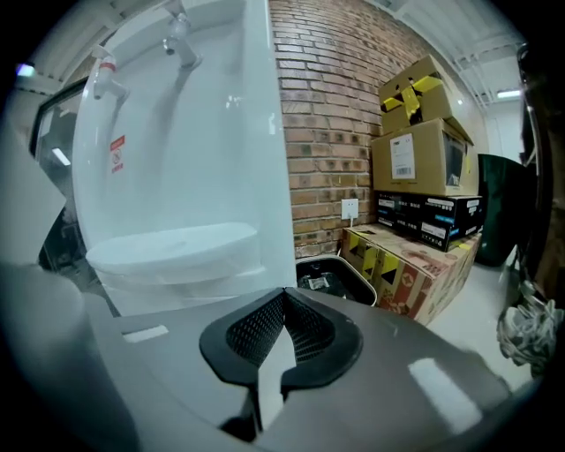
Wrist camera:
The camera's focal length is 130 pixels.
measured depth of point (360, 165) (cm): 51
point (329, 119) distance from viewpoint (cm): 45
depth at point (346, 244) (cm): 53
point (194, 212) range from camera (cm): 12
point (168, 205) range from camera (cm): 12
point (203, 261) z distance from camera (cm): 10
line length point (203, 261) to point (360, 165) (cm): 64
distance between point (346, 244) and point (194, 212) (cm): 54
